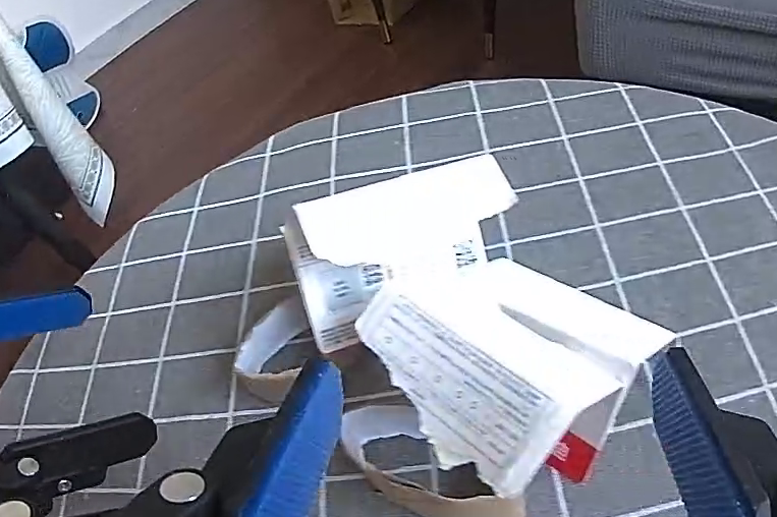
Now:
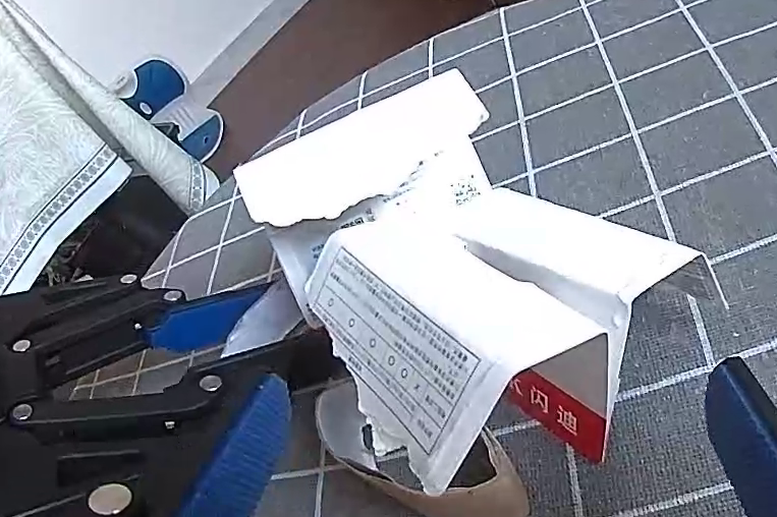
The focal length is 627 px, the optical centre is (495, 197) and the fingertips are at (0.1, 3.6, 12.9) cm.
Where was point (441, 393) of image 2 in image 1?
[514, 422]
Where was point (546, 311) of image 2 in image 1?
[580, 366]
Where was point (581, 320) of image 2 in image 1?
[606, 375]
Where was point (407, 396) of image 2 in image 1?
[476, 423]
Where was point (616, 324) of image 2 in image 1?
[623, 380]
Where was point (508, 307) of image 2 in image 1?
[556, 362]
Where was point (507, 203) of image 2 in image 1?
[517, 274]
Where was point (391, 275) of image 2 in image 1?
[448, 323]
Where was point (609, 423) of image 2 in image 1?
[598, 452]
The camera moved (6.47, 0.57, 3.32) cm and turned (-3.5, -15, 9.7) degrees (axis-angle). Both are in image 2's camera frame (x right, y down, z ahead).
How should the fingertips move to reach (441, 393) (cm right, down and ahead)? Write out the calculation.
Match in image 1: (514, 422)
Lens distortion: small
Corrected for the turn = (514, 422) rotated by (3.5, 15, -9.7) degrees = (717, 369)
Shift in x = 717 - 441 = 276 px
Pixels from centre = 717 - 495 = 222 px
Depth = (focal length * move right - pixels from centre * move ahead) / shift = (627 * 6.47 - 222 * 3.32) / 276 = (4056.69 - 737.04) / 276 = 3319.65 / 276 = 12.0 cm
Right of the camera ≈ -1.1 cm
Down from the camera ≈ 3.9 cm
Offset = (right, down, depth) - fingertips = (-1.1, 3.9, 12.0) - (0.1, 3.6, 12.9) = (-1.2, 0.3, -0.9) cm
Between the fingers? yes
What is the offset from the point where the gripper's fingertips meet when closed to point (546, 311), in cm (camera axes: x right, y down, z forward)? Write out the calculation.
Match in image 1: (580, 366)
Lens distortion: small
Corrected for the turn = (580, 366) rotated by (3.5, 15, -9.7) degrees = (781, 305)
Shift in x = 781 - 546 = 235 px
Pixels from centre = 781 - 495 = 286 px
Depth = (focal length * move right - pixels from centre * move ahead) / shift = (627 * 6.47 - 286 * 3.32) / 235 = (4056.69 - 949.52) / 235 = 3107.17 / 235 = 13.2 cm
Right of the camera = (x - centre x) * depth / focal length = (546 - 495) * 13.2 / 627 = 1.1 cm
Down from the camera = (y - centre y) * depth / focal length = (311 - 197) * 13.2 / 627 = 2.4 cm
Offset = (right, down, depth) - fingertips = (1.1, 2.4, 13.2) - (0.1, 3.6, 12.9) = (1.0, -1.2, 0.3) cm
Between the fingers? maybe
